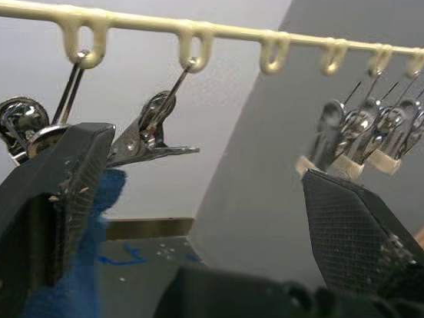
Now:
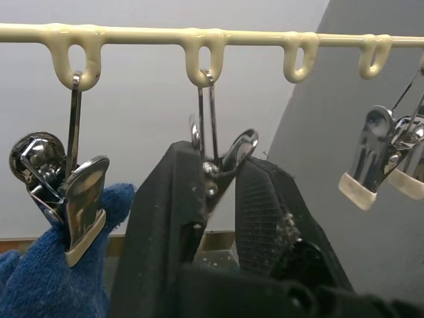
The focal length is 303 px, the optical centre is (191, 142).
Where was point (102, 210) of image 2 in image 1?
moved
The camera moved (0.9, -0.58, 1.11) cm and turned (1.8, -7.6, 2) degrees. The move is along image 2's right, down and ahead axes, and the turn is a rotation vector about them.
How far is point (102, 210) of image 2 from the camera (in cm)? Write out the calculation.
Match in image 1: it moved, so can't triangulate
Depth by eye ≈ 11.3 cm
